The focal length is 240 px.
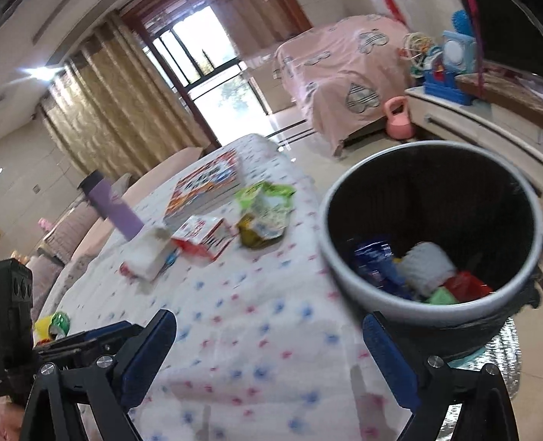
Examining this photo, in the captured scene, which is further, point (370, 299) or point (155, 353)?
point (370, 299)

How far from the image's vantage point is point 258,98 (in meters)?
3.289

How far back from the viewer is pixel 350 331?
140 mm

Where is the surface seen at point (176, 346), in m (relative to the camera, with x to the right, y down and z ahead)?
(-0.097, 0.125, 0.199)

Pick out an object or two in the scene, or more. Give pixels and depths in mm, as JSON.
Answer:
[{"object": "bin", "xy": [431, 227], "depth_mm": 257}]

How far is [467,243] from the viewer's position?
0.208m

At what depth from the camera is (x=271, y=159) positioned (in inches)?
17.52

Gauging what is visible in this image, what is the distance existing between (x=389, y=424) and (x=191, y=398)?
0.502ft

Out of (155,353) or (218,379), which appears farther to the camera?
(218,379)

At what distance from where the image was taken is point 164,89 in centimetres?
179.7

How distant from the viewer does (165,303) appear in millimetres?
258

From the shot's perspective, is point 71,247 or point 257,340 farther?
point 71,247

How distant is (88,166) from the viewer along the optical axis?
2147 mm

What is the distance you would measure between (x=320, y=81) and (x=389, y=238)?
1.312m

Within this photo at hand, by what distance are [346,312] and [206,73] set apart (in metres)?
3.932

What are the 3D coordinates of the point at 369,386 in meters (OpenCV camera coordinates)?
(0.060, 0.097, 0.106)

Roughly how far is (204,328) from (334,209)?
6.66 inches

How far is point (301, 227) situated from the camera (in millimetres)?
240
